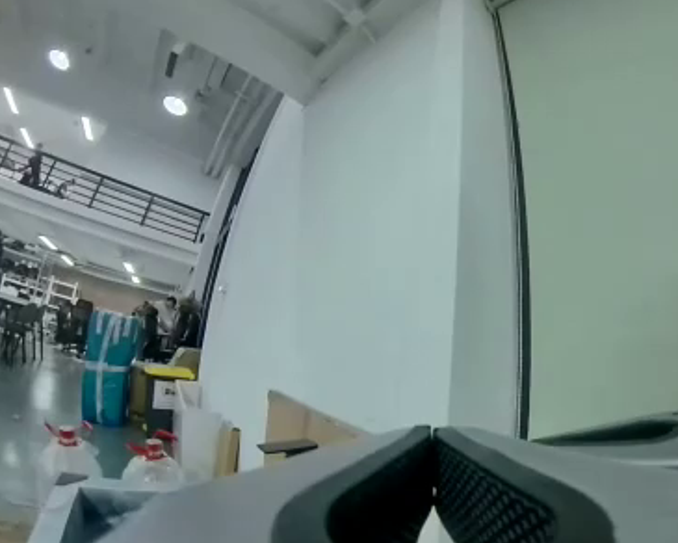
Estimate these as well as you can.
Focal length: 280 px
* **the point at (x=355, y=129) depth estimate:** 39.4 in
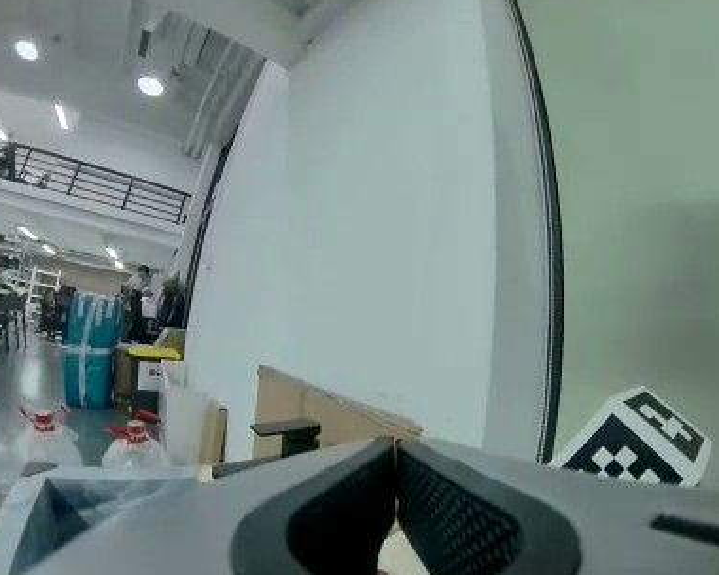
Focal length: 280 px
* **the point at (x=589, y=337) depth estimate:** 15.2 in
